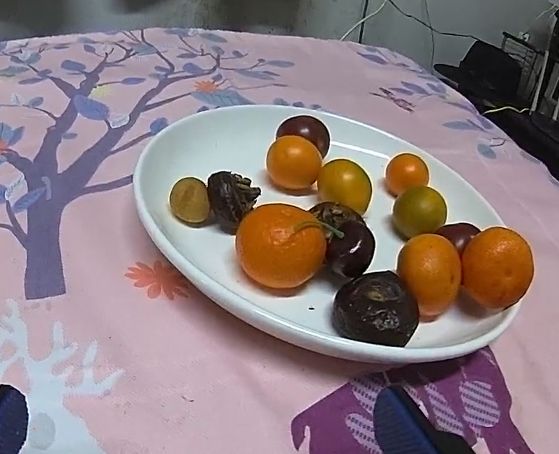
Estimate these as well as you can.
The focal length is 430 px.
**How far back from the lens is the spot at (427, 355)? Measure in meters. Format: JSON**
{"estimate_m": 0.170}

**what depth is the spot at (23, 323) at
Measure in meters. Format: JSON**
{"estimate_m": 0.176}

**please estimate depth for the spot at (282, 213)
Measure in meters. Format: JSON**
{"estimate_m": 0.213}

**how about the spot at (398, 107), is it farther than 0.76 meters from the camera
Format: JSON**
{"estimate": false}

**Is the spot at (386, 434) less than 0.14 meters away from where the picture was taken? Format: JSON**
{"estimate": true}

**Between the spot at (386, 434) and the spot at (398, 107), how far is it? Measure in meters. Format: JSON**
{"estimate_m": 0.492}

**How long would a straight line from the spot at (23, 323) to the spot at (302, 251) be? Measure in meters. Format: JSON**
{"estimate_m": 0.141}

